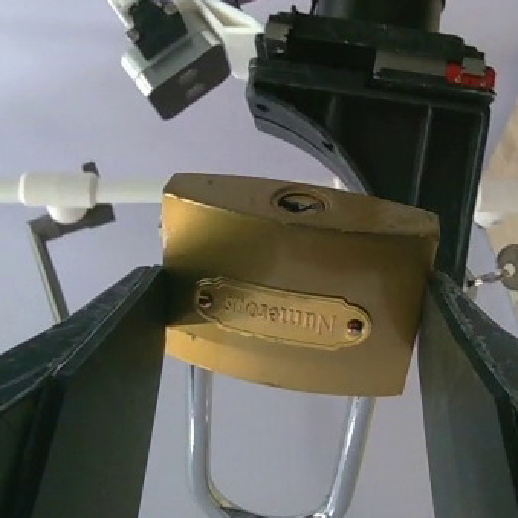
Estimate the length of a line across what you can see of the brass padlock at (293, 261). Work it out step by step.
True size ≈ 4.3 cm
Endpoints: (272, 386), (306, 185)
Size in pixels = sqrt((306 - 272)^2 + (386 - 185)^2) = 204 px
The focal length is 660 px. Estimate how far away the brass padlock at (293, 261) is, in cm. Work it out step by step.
Distance = focal length * true size / size in pixels = 660 * 4.3 / 204 = 13.9 cm
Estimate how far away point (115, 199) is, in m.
0.623
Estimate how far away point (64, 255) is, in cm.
93.1
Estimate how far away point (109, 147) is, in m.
0.952
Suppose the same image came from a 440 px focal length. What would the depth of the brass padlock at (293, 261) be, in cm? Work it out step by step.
Distance = focal length * true size / size in pixels = 440 * 4.3 / 204 = 9.3 cm
